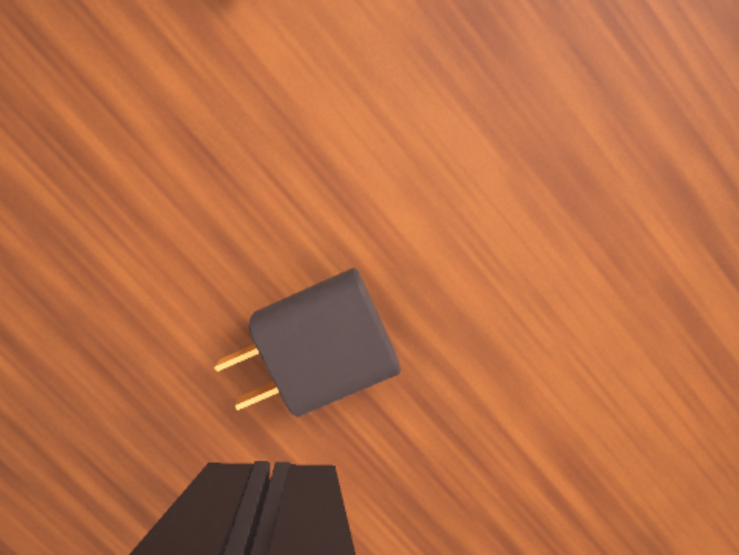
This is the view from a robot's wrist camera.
Query: what is distance between pixel <48, 37> and the charger at pixel <319, 346>
Report lengths in centimetres. A rough figure will do. Don't use digits.
Result: eleven centimetres
Query: In three-dimensional space, how far apart are pixel <60, 341> and pixel <262, 14>? Report lengths in centimetres. A rough figure will do. Don't use digits.
Result: eleven centimetres
Query: Could you estimate how far the charger at pixel <319, 346> is from the camera? Report lengths in centimetres. A rough figure will do. Don't use digits.
Result: fourteen centimetres
